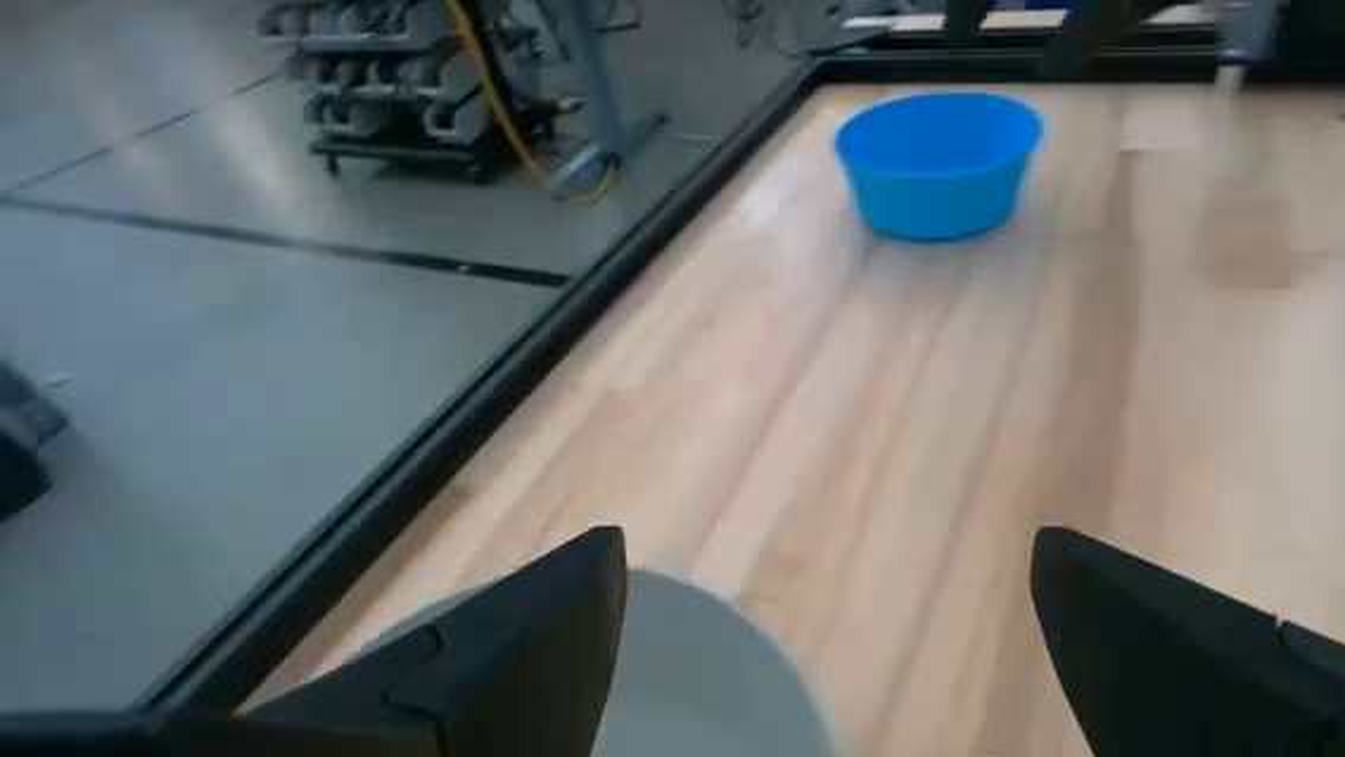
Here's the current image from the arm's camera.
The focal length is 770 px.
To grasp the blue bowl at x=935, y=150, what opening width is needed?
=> About 10.4 cm
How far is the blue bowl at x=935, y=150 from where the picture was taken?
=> About 50.1 cm
